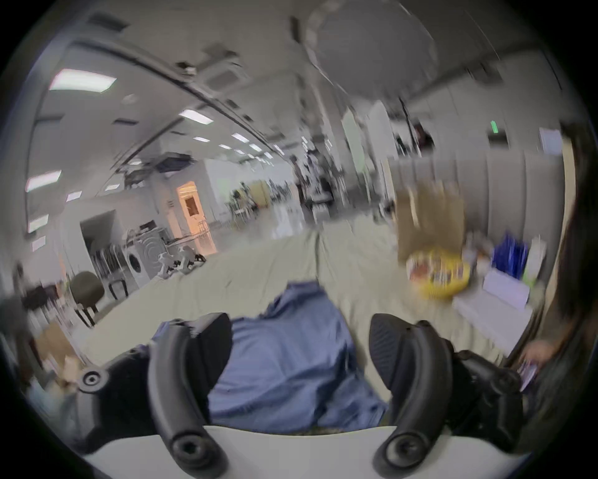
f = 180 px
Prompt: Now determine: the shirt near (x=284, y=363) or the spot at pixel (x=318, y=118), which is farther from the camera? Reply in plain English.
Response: The spot at pixel (x=318, y=118) lies farther out.

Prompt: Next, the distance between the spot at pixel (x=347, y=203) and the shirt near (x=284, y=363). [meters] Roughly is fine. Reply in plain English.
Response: Roughly 4.3 m in a straight line.

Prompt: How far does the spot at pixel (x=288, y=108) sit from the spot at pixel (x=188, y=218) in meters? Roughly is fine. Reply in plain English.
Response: I get 6.5 m.

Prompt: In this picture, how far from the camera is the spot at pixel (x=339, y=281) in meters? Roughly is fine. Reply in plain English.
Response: Close to 0.6 m.

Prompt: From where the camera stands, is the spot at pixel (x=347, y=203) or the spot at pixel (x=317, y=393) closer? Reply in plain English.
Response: Going with the spot at pixel (x=317, y=393).

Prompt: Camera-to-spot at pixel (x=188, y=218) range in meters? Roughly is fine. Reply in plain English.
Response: The camera is 6.8 m from the spot at pixel (x=188, y=218).

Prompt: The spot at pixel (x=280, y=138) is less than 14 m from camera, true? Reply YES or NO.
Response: YES

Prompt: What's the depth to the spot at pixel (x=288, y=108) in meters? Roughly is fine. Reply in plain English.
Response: Close to 6.3 m.

